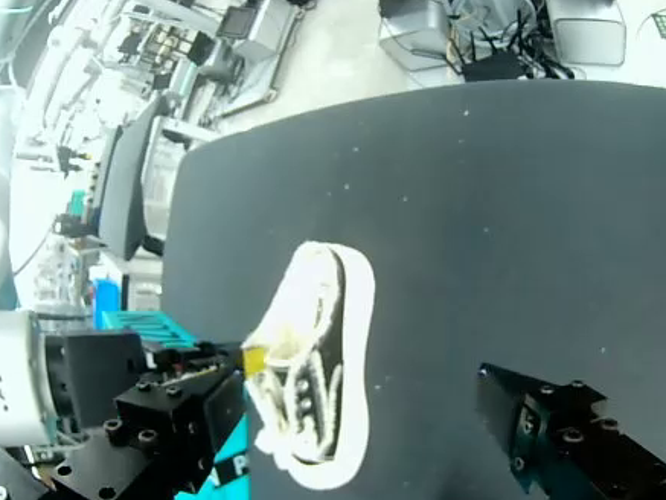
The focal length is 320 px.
<question>distance the point at (398, 223) and the point at (105, 157)
Report lengths in m. Roughly is fine.</question>
<answer>Between the point at (398, 223) and the point at (105, 157), the distance is 3.12 meters.</answer>
<question>what depth is the point at (105, 157) at
Report lengths in m. Roughly is fine.</question>
<answer>The depth of the point at (105, 157) is 2.36 meters.</answer>
<question>What's the depth of the point at (409, 282) in this frame? Report lengths in m. Roughly is fine.</question>
<answer>The camera sees the point at (409, 282) at a depth of 0.28 meters.</answer>
<question>The point at (398, 223) is how far from the camera? Report lengths in m. Roughly is fine.</question>
<answer>The range from the camera to the point at (398, 223) is 0.30 meters.</answer>
